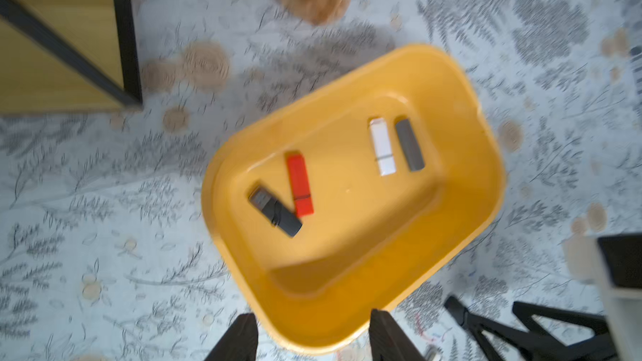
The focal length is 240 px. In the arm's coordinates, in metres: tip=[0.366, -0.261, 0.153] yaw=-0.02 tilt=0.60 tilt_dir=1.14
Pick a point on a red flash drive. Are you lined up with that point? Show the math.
Red flash drive: pixel (294, 161)
Spot straight below the gripper: (270, 253)
Error right in the image ≈ 0.020 m
Error up in the image ≈ 0.080 m
Image right, in the arm's axes = (cos(yaw), sin(yaw)) = (cos(-0.02), sin(-0.02)) = (1.000, -0.020)
Image up, in the arm's axes = (-sin(yaw), cos(yaw)) = (0.020, 1.000)
Move = error right × image right + error up × image up = 0.020 × (1.000, -0.020) + 0.080 × (0.020, 1.000) = (0.022, 0.080) m
Goal = tip + move = (0.366, -0.261) + (0.022, 0.080) = (0.388, -0.181) m
Distance to move = √(0.022² + 0.080²) = 0.083 m
Lined up (within 0.02 m)? 0.083 ≥ 0.02, so no
